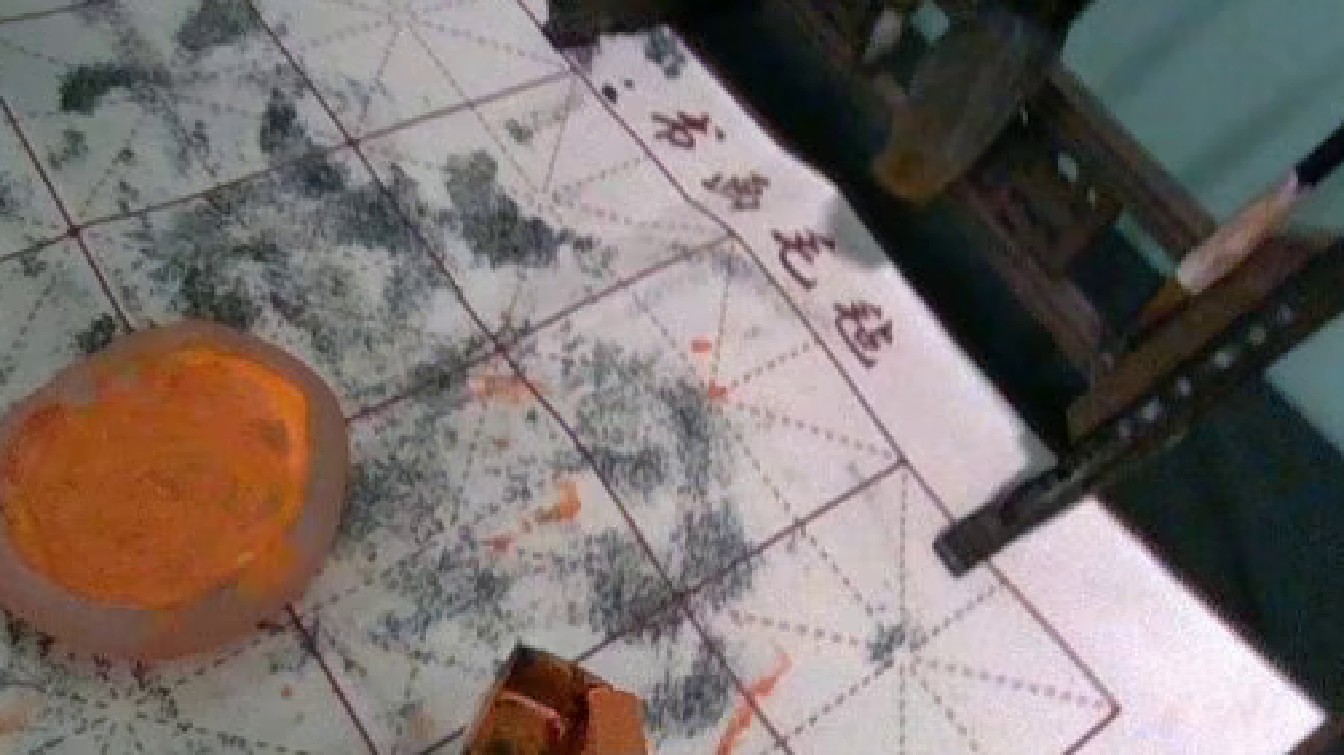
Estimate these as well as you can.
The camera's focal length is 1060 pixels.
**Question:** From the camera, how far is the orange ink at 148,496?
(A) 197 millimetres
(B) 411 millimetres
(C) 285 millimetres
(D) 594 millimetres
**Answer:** C

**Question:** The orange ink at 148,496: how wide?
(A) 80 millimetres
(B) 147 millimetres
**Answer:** A

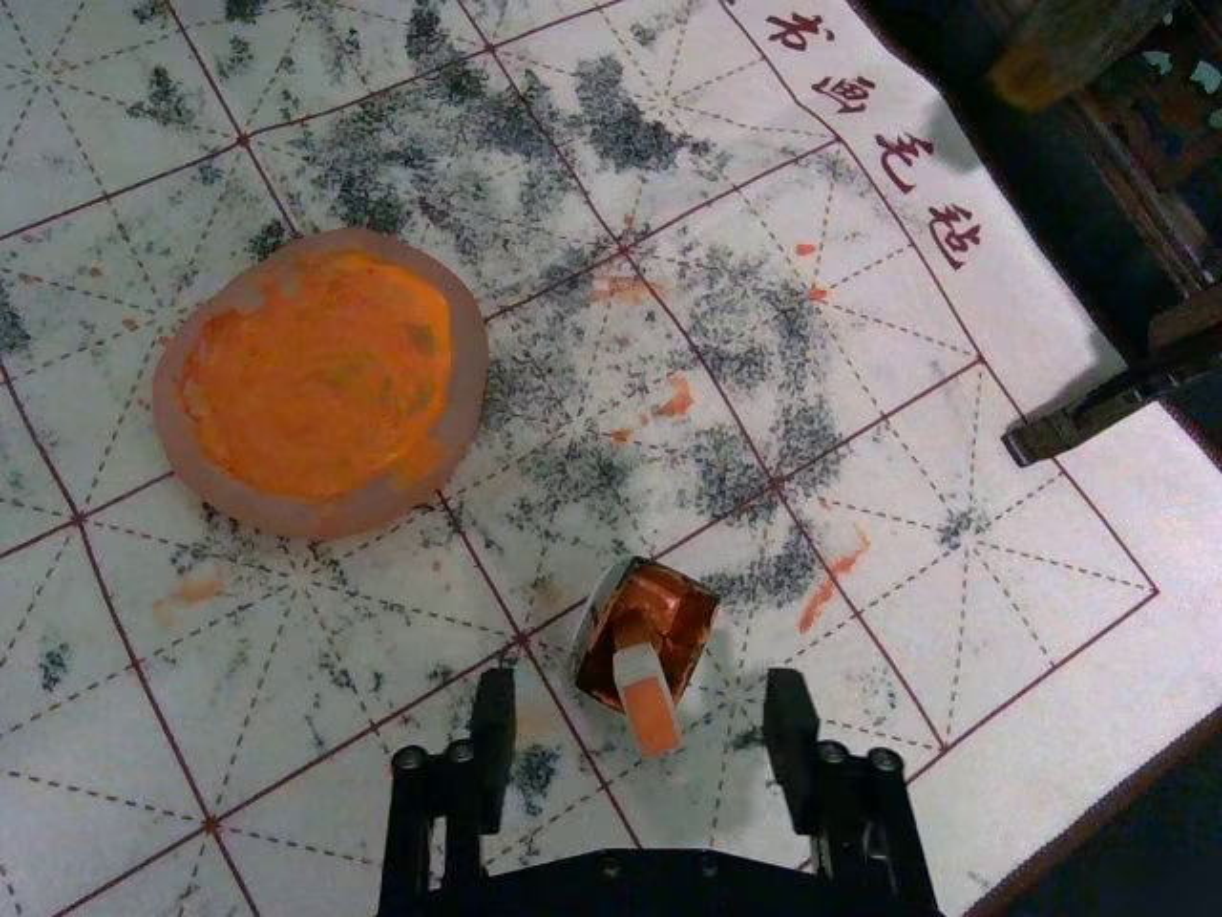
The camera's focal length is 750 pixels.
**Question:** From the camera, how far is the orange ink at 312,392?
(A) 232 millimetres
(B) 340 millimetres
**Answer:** A

